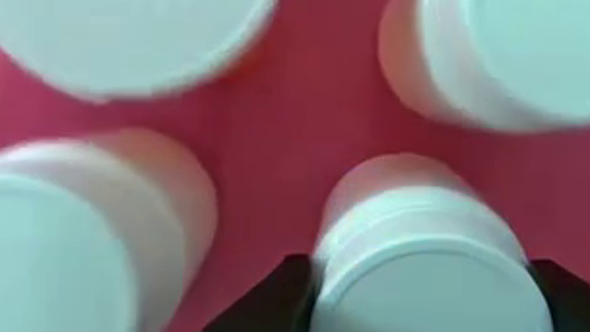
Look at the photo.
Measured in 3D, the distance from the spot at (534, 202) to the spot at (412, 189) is 7.1 centimeters.
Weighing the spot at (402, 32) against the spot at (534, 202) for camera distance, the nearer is the spot at (402, 32).
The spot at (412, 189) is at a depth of 10.6 centimeters.
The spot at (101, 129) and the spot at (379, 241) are 9.4 centimeters apart.
